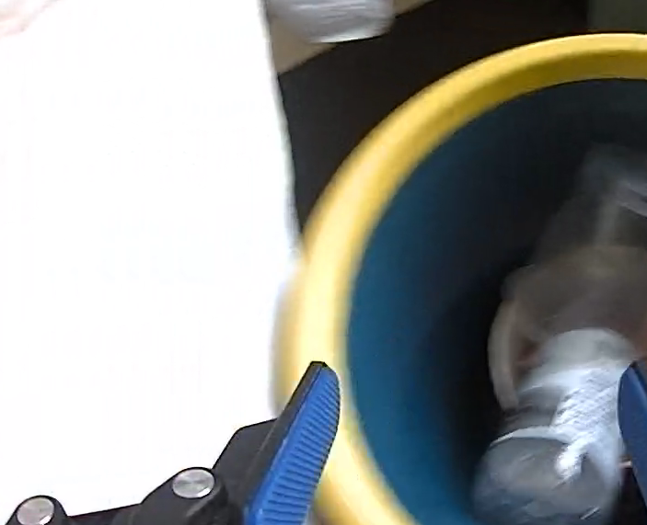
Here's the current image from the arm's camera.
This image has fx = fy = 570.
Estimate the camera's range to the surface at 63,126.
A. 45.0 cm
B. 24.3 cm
B
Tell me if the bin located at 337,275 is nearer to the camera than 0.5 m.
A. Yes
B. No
A
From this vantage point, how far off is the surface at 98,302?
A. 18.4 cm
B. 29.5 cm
A
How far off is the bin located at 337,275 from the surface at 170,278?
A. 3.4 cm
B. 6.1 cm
B
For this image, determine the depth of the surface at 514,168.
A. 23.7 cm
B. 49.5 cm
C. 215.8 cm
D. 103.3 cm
A
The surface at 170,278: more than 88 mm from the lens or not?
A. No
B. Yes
B
